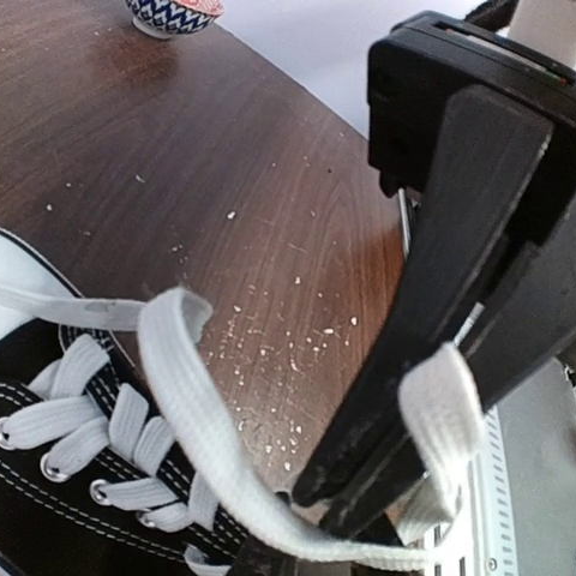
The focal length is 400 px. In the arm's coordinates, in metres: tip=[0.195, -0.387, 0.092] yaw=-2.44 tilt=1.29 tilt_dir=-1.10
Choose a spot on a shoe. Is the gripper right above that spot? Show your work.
Shoe: pixel (61, 473)
Going straight down, the gripper lands at: (198, 542)
Offset right in the image: about -0.062 m
Offset up in the image: about 0.001 m
Image right, in the arm's axes = (cos(yaw), sin(yaw)) = (cos(-2.44), sin(-2.44)) = (-0.764, -0.645)
Image up, in the arm's axes = (-sin(yaw), cos(yaw)) = (0.645, -0.764)
Move = offset right * image right + offset up * image up = -0.062 * (-0.764, -0.645) + 0.001 * (0.645, -0.764) = (0.048, 0.039) m
New position = tip + move = (0.195, -0.387) + (0.048, 0.039) = (0.243, -0.348) m
Distance to move = sqrt(0.048^2 + 0.039^2) = 0.062 m
Lined up (within 0.02 m)? 0.062 >= 0.02, so no
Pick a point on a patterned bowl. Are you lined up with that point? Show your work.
Patterned bowl: pixel (160, 18)
Going straight down, the gripper lands at: (198, 542)
Offset right in the image: about -0.173 m
Offset up in the image: about 0.373 m
Image right, in the arm's axes = (cos(yaw), sin(yaw)) = (cos(-2.44), sin(-2.44)) = (-0.764, -0.645)
Image up, in the arm's axes = (-sin(yaw), cos(yaw)) = (0.645, -0.764)
Move = offset right * image right + offset up * image up = -0.173 * (-0.764, -0.645) + 0.373 * (0.645, -0.764) = (0.373, -0.173) m
New position = tip + move = (0.195, -0.387) + (0.373, -0.173) = (0.568, -0.560) m
Distance to move = sqrt(0.373^2 + (-0.173)^2) = 0.411 m
Lined up (within 0.02 m)? 0.411 >= 0.02, so no
